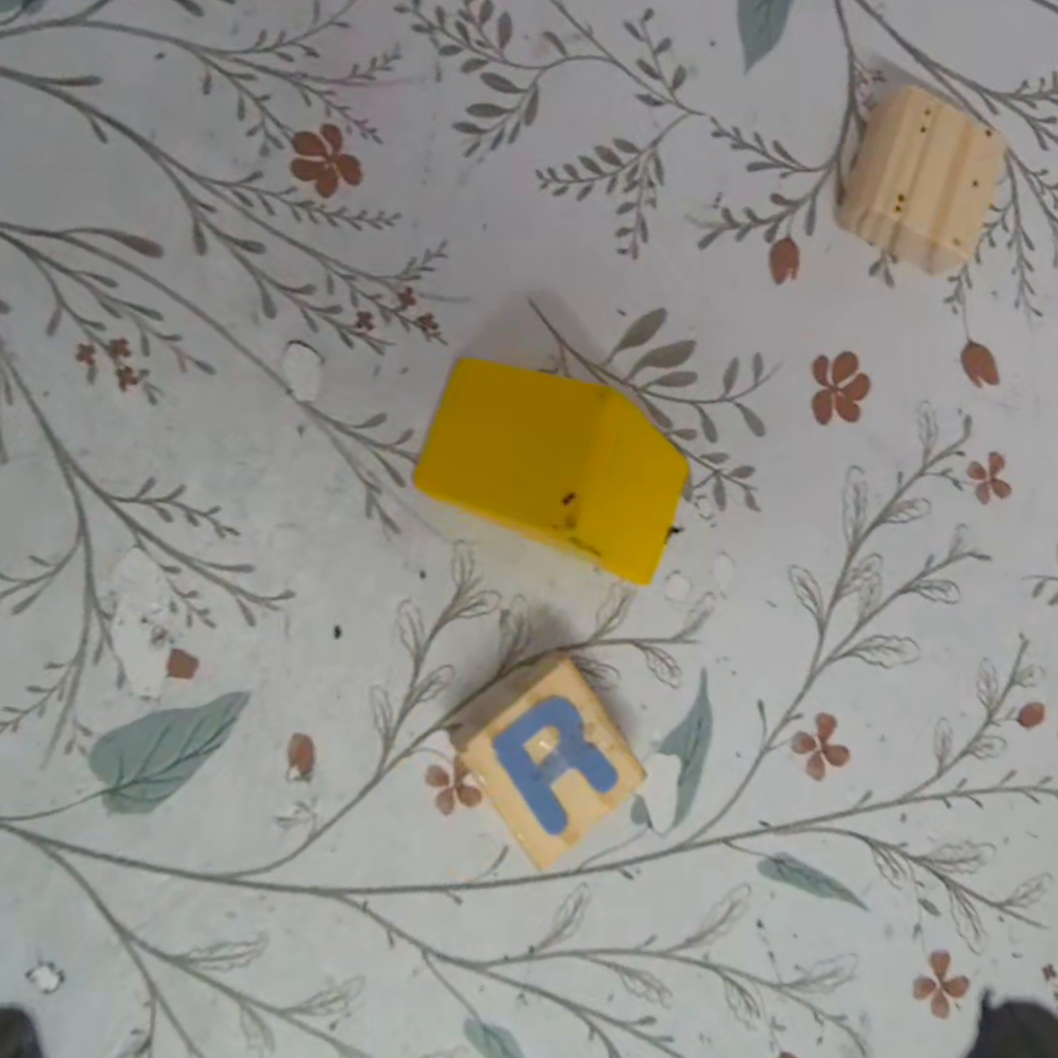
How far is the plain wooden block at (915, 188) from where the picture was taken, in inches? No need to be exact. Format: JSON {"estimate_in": 9}
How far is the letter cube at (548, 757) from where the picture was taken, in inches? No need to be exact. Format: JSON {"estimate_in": 8}
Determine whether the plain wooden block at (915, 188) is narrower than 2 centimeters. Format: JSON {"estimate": false}
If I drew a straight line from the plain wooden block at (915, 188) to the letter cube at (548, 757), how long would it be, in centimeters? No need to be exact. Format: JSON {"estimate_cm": 15}
